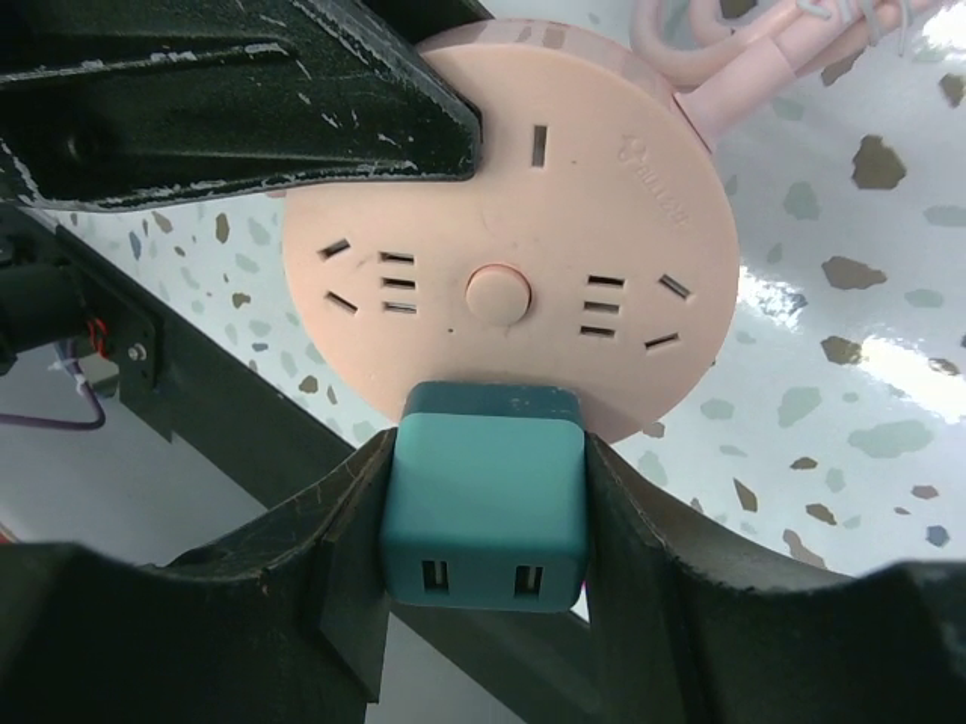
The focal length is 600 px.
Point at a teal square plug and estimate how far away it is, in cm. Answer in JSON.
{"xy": [483, 453], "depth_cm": 12.1}
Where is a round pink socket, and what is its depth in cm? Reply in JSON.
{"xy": [513, 258], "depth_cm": 12.6}
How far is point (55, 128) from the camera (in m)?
0.102
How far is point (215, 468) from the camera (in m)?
0.481
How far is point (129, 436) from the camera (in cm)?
53.3
